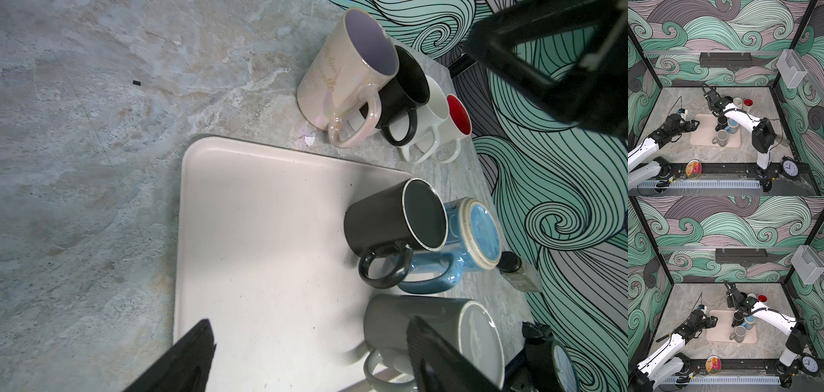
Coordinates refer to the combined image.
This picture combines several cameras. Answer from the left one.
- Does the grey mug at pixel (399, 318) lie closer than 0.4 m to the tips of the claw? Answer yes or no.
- Yes
